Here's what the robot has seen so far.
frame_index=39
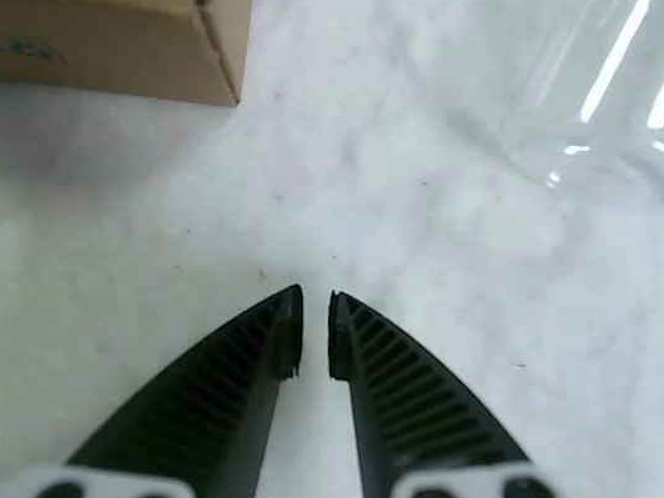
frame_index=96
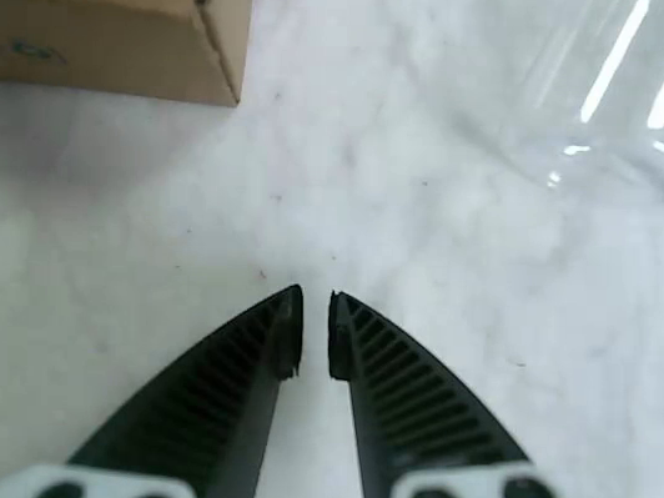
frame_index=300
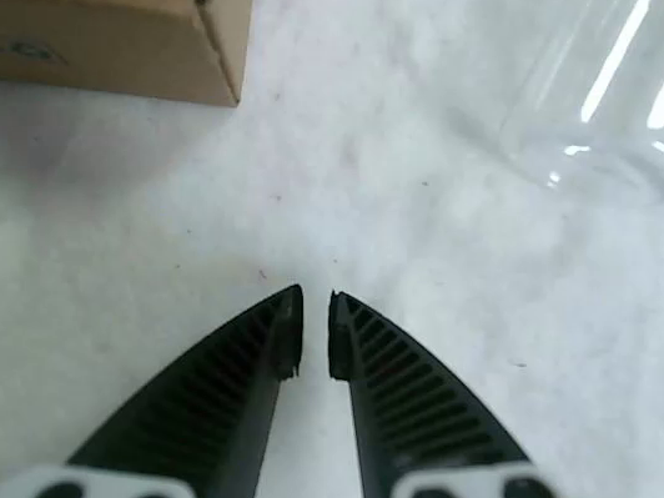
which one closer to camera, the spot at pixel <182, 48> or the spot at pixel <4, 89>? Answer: the spot at pixel <182, 48>
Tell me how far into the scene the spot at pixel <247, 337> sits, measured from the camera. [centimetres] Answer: 11.5 cm
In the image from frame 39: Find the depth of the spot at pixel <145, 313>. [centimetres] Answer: 14.5 cm
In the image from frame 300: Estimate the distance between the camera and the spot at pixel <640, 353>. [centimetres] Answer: 14.8 cm
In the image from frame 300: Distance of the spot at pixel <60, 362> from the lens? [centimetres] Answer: 14.3 cm
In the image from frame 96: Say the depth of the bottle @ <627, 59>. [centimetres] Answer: 15.3 cm
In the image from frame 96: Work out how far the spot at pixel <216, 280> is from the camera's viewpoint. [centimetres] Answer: 14.6 cm
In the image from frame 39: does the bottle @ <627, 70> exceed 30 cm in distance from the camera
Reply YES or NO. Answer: NO
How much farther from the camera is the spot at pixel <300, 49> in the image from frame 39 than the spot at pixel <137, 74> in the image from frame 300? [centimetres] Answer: 2.2 cm
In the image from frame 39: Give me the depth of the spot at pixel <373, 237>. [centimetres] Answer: 14.8 cm
